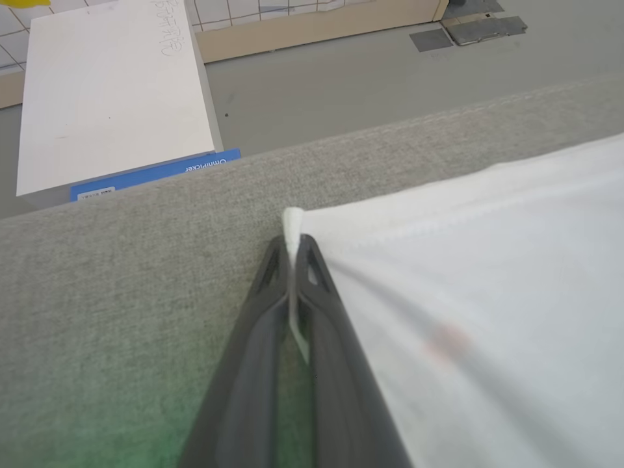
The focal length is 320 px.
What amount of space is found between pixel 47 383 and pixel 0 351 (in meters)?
0.020

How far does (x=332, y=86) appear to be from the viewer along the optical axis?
1.831ft

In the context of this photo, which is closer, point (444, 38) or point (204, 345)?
point (204, 345)

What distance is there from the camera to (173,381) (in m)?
0.079

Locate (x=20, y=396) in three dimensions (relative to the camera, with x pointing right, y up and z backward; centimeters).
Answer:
(-7.8, -4.4, -7.7)

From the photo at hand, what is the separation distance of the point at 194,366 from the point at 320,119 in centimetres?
51.4

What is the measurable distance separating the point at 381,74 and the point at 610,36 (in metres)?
0.488

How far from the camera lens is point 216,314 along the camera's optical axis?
0.285ft

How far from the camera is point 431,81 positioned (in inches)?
22.57

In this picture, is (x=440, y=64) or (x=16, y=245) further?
(x=440, y=64)

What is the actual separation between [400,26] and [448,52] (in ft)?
0.336

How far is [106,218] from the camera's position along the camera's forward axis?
3.96 inches

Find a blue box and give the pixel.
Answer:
[157,172]

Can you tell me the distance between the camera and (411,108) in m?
0.552

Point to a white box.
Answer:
(112, 91)

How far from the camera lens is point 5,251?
0.309ft

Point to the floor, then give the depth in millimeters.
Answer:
(353, 84), 562 millimeters

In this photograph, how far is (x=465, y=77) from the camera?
57.9 centimetres

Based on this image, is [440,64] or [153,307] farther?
[440,64]

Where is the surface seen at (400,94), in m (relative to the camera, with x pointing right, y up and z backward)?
(0.152, 0.243, -0.560)
